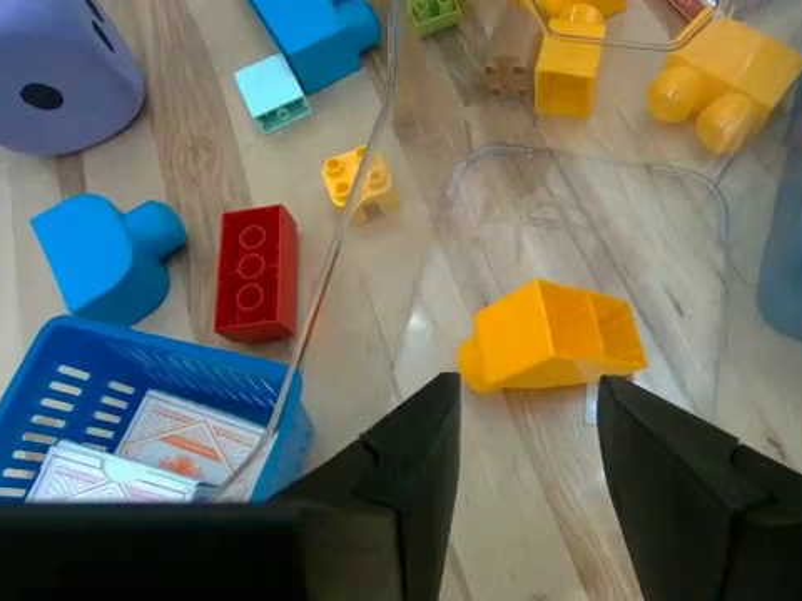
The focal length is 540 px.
[request] I need to know whether the small blue basket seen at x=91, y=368 is less than 54 cm from the hand's fingertips. (yes/no)
[reply] Yes
[request] How far is the hollow yellow plastic brick seen at x=555, y=339 laterally from where the fingertips are? Report lengths in centimeters.
[reply] 1.7 to the right
[request] how far till the fingertips are even with the hollow yellow plastic brick seen at x=555, y=339
Report lengths in centimeters.
[reply] 8.7
